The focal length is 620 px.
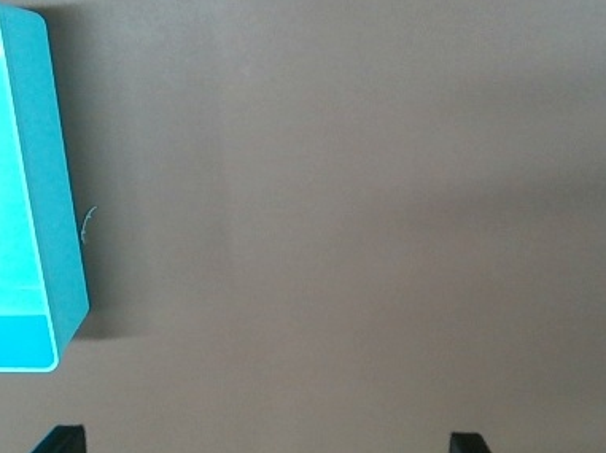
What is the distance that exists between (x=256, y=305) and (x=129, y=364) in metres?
0.16

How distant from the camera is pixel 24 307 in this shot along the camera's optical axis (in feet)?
2.15

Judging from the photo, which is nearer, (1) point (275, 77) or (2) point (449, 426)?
(1) point (275, 77)

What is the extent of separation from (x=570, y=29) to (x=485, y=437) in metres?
0.43

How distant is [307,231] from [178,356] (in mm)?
199

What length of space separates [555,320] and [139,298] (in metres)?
0.43

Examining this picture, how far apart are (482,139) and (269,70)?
0.21 metres

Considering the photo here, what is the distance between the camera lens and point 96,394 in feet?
2.23

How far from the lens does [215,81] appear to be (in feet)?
1.89

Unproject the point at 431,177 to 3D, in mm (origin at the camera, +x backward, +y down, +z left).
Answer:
(-590, -47, -123)

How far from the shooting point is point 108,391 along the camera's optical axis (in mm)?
677

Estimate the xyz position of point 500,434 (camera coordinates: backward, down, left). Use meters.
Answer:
(-0.668, 0.228, -0.216)

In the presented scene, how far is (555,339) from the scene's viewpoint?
632 millimetres

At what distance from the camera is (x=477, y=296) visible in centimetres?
62.3

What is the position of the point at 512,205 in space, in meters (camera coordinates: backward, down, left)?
(-0.594, -0.020, -0.203)

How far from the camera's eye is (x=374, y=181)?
594mm

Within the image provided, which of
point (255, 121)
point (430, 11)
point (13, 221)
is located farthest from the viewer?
point (13, 221)

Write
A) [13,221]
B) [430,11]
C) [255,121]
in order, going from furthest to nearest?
[13,221] → [255,121] → [430,11]

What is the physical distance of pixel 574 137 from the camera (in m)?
0.57

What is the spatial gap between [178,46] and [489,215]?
33.4 centimetres

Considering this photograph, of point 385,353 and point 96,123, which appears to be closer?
point 96,123

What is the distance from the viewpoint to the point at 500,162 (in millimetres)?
583

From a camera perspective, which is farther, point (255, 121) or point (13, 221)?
point (13, 221)
